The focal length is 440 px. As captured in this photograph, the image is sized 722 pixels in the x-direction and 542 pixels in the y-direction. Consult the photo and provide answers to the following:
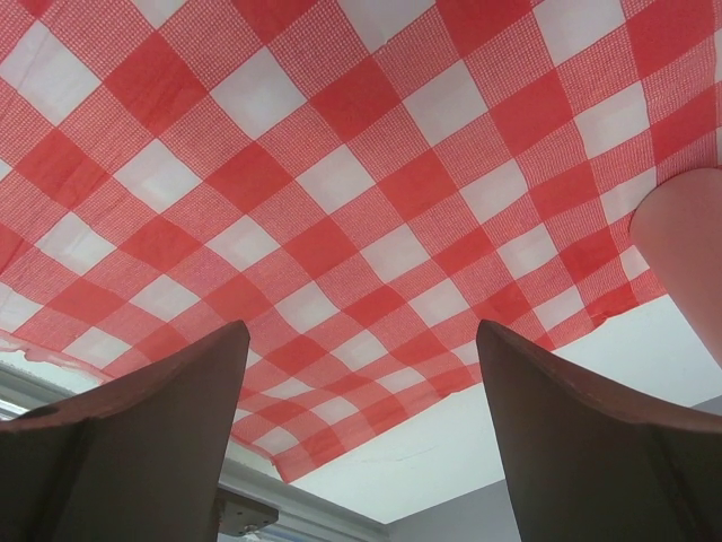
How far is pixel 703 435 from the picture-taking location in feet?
0.16

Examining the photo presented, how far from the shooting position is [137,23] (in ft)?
0.57

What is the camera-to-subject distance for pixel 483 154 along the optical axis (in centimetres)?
22.7

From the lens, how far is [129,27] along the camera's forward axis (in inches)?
6.82

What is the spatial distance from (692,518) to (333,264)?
0.22 meters

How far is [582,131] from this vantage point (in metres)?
0.23

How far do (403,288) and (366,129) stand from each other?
4.25 inches

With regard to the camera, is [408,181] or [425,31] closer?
[425,31]

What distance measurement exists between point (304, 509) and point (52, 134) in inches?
18.89

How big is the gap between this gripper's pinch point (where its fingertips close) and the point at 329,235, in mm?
107

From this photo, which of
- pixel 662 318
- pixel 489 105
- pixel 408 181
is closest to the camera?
pixel 489 105

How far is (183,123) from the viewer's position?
19.9 cm

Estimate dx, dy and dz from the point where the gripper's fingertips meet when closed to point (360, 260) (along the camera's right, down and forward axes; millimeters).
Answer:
(-1, -22, 113)

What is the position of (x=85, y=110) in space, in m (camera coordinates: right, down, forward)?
(-0.120, -0.067, 0.190)

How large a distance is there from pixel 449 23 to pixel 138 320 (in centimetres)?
23.9

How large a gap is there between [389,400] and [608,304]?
0.18m

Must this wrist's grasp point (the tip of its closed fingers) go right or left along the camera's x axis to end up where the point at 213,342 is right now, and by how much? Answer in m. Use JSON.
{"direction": "left", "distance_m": 0.039}

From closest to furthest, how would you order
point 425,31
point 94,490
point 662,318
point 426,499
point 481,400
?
1. point 94,490
2. point 425,31
3. point 662,318
4. point 481,400
5. point 426,499

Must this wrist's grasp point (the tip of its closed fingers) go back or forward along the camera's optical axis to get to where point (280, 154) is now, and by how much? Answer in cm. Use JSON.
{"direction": "forward", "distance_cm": 6.5}

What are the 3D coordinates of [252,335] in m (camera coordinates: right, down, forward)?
(-0.074, 0.045, 0.293)

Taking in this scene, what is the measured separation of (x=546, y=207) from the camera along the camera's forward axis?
0.838ft

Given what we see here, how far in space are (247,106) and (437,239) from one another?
12.6 centimetres

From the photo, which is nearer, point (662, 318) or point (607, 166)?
point (607, 166)

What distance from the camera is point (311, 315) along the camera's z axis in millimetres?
287

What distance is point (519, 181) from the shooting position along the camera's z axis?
9.46 inches

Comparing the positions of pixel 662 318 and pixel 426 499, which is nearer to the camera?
pixel 662 318

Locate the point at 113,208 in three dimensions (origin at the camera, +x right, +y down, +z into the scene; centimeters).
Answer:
(-12.5, -2.9, 22.1)
